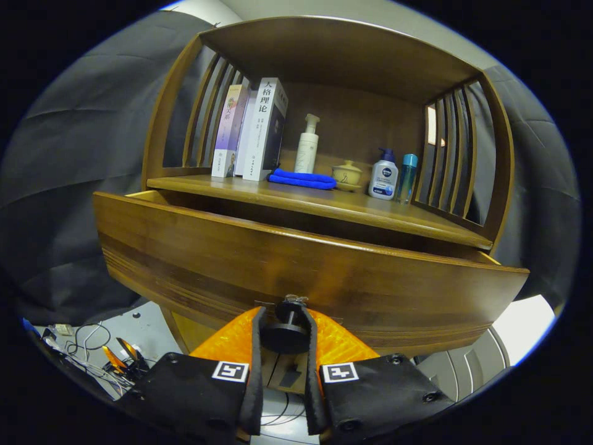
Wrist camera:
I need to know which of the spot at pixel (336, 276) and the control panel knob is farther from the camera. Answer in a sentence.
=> I don't see the control panel knob anywhere in the frame.
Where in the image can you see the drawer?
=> (284, 272)
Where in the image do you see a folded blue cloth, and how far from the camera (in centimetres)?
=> (301, 179), 39.1 cm
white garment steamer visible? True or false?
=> false
